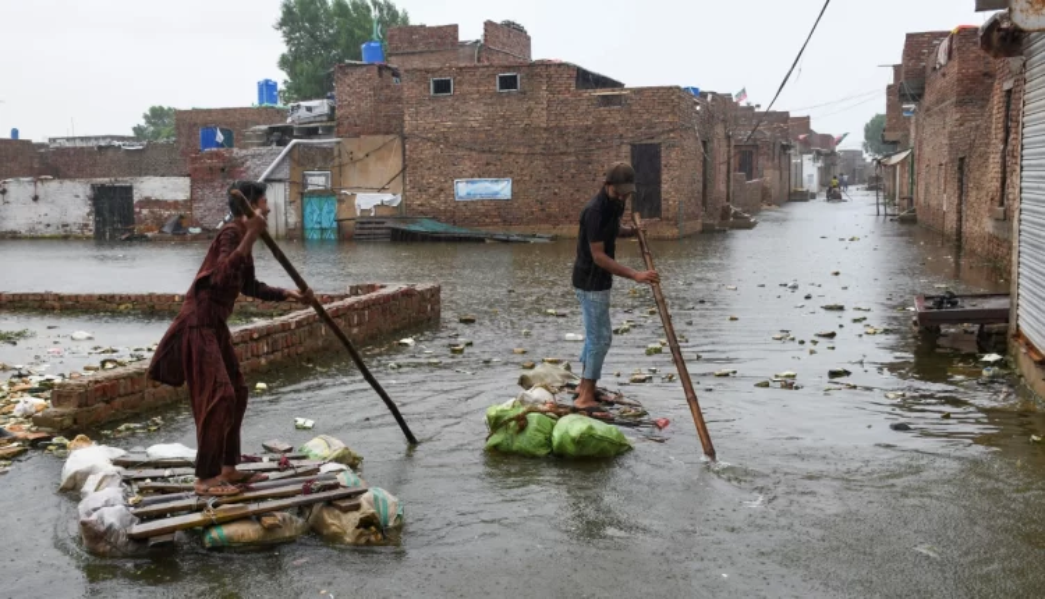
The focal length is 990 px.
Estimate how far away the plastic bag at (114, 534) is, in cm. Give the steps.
Edges: (82, 543), (145, 543)
Real size ≈ 29.2 cm
Apparent size = 145 − 82 = 63 px
Distance = focal length × real size / apparent size = 990 × 29.2 / 63 = 458.9 cm
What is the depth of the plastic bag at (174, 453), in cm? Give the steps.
Edges: (145, 450), (197, 453)
Real size ≈ 30.2 cm
Apparent size = √((197 − 145)² + (453 − 450)²) = 52 px
Distance = focal length × real size / apparent size = 990 × 30.2 / 52 = 575.0 cm
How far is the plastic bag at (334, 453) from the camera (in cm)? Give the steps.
Edges: (301, 446), (362, 459)
Real size ≈ 37.6 cm
Apparent size = √((362 − 301)² + (459 − 446)²) = 62 px
Distance = focal length × real size / apparent size = 990 × 37.6 / 62 = 600.4 cm
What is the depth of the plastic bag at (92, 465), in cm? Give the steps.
Edges: (59, 487), (125, 451)
Real size ≈ 42.4 cm
Apparent size = √((125 − 59)² + (487 − 451)²) = 75 px
Distance = focal length × real size / apparent size = 990 × 42.4 / 75 = 559.7 cm
